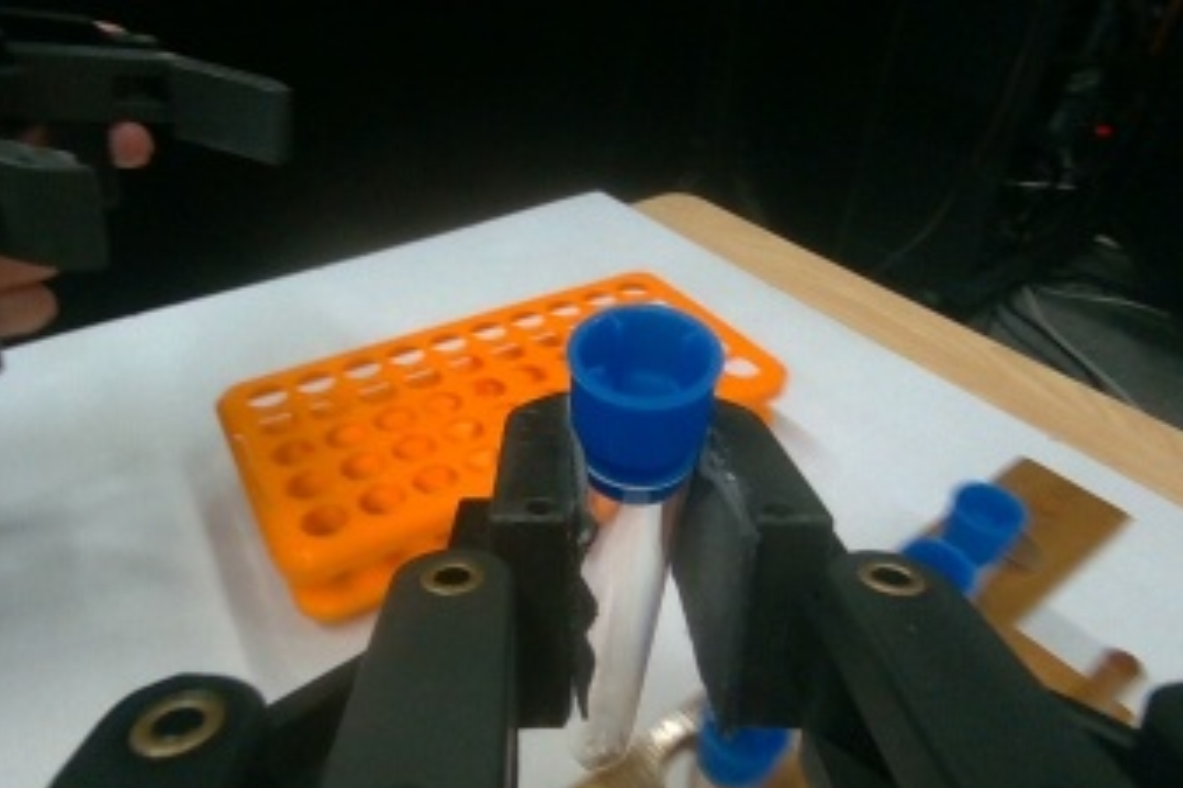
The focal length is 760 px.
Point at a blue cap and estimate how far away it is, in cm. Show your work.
Pixel: (642, 348)
Endpoints: (645, 306), (645, 499)
Apparent span = 499 - 306 = 193 px
Physical span ≈ 1.9 cm
Distance from the camera = focal length · physical span / apparent span = 760 · 1.9 / 193 = 7.5 cm
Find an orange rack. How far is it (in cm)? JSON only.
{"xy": [365, 429], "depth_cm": 32.6}
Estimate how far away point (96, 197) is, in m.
0.159
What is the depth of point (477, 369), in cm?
37.0
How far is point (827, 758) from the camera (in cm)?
7.1
